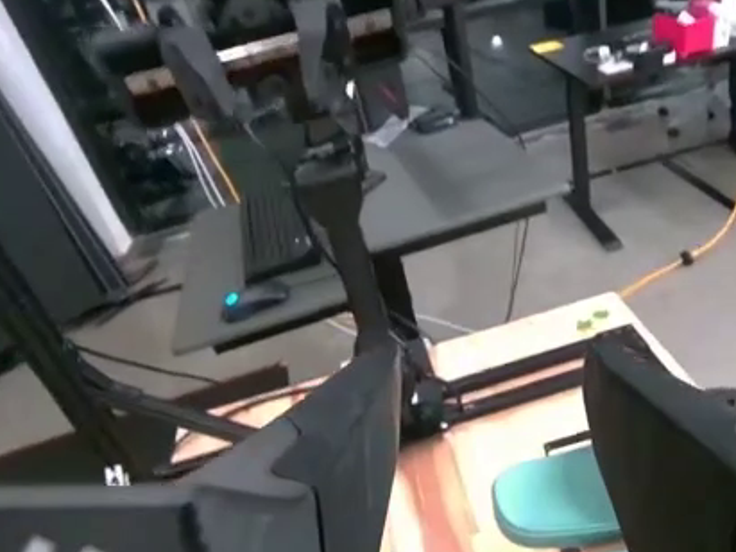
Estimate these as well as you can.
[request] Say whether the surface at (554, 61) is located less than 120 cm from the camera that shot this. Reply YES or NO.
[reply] NO
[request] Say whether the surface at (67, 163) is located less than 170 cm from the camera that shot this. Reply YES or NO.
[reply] NO
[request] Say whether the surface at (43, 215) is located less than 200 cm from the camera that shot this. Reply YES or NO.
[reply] NO
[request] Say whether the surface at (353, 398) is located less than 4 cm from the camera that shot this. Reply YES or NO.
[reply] NO
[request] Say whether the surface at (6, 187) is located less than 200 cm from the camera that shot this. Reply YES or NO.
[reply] NO
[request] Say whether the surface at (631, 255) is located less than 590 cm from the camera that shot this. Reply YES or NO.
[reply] YES
